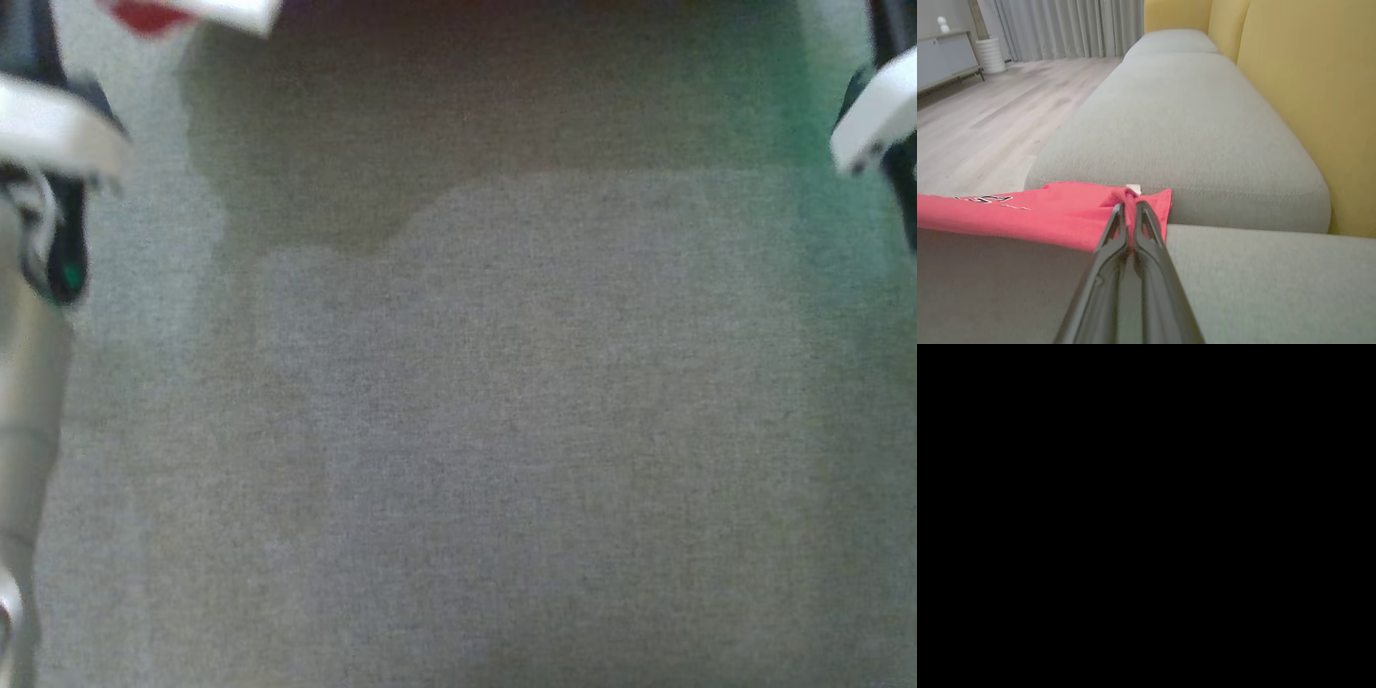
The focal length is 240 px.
how far away is the grey sofa cushion seen at 1194,120 from the point at 1021,148
Report lengths in m. Round it. -> 1.02 m
For my depth test, please say which of the point at 1095,64 and the grey sofa cushion seen at 1194,120 is the farther object. -> The point at 1095,64
From the camera's point of view, which is nearer: the point at 1086,50 or the point at 1021,148? -> The point at 1021,148
Compared to the point at 1263,250, how much farther from the lens is the point at 1016,68 (m)? Round it. -> 2.72 m
how far is it the point at 1263,250 to the point at 1029,151
Report lengths in m. Round it. -> 1.19 m
which one is more distant the point at 1029,151 or the point at 1313,228 -> The point at 1029,151
